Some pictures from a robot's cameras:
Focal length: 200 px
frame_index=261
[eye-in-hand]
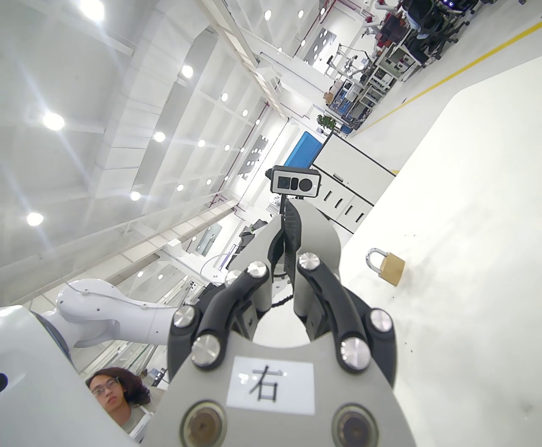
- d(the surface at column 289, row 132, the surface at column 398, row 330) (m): 6.48
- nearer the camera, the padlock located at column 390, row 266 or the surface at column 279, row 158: padlock located at column 390, row 266
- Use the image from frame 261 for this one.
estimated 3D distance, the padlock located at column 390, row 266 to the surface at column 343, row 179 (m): 1.88
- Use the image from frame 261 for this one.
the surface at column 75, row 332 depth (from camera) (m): 0.41
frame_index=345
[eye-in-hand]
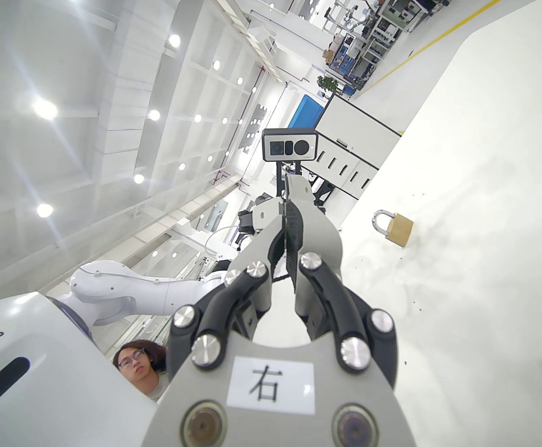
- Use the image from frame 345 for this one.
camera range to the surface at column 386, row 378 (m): 0.06
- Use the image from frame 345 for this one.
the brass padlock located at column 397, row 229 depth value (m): 0.30
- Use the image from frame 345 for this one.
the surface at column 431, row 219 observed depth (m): 0.27
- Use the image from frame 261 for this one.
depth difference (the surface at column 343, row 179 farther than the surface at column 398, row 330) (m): 1.80
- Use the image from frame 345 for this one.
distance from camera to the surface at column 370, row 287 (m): 0.33
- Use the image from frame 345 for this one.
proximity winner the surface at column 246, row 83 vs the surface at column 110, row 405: surface at column 110, row 405
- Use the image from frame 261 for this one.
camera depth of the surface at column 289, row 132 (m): 6.18
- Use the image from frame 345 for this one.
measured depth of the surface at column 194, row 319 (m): 0.07
